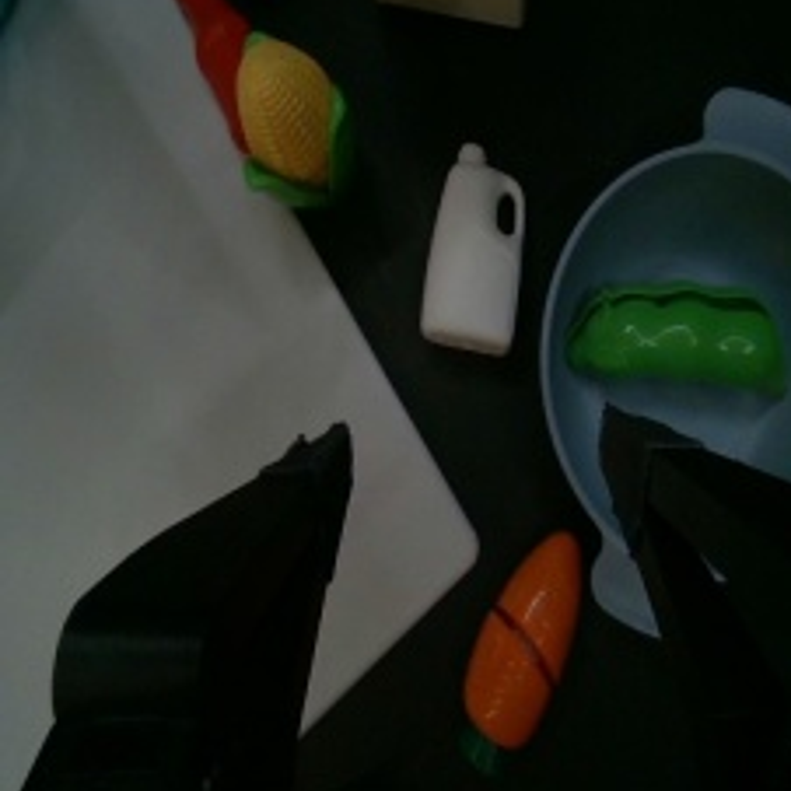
1. Can I get the width of the white bottle at pixel (470, 288)?
a) 14 centimeters
b) 4 centimeters
c) 25 centimeters
d) 7 centimeters
b
2. Is the white bottle at pixel (470, 288) or is the white cutting board at pixel (169, 330) the farther one from the camera?
a) the white cutting board
b) the white bottle
a
3. depth of the bowl at pixel (736, 204)
a) 23 centimeters
b) 54 centimeters
c) 36 centimeters
a
